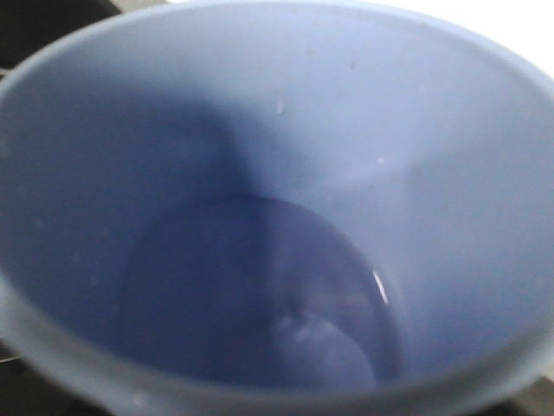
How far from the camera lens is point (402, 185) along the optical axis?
122mm

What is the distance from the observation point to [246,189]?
14.1 centimetres

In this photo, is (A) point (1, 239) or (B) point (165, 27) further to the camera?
(B) point (165, 27)

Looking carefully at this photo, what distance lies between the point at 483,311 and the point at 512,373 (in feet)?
0.09

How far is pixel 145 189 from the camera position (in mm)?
125

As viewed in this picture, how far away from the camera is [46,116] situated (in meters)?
0.10

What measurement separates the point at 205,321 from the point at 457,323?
0.236ft

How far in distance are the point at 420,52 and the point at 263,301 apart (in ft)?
0.28

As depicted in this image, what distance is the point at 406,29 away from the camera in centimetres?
10.7

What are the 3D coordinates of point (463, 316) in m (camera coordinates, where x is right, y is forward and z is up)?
(0.043, 0.101, -0.028)

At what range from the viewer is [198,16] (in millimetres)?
104

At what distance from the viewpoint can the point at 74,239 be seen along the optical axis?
0.339 feet

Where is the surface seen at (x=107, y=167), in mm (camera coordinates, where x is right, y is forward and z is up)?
(-46, 113, 8)

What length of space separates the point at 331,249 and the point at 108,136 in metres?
0.07

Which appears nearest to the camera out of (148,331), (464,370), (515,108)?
(464,370)

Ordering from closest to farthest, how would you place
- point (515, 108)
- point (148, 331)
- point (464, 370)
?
point (464, 370) < point (515, 108) < point (148, 331)

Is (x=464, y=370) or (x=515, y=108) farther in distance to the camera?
(x=515, y=108)

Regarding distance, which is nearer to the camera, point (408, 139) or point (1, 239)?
point (1, 239)

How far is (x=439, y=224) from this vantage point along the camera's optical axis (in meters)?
0.11

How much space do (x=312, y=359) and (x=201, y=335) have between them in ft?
0.11

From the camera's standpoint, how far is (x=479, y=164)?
0.10 meters

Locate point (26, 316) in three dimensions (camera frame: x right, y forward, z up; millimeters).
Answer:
(-40, 68, -19)
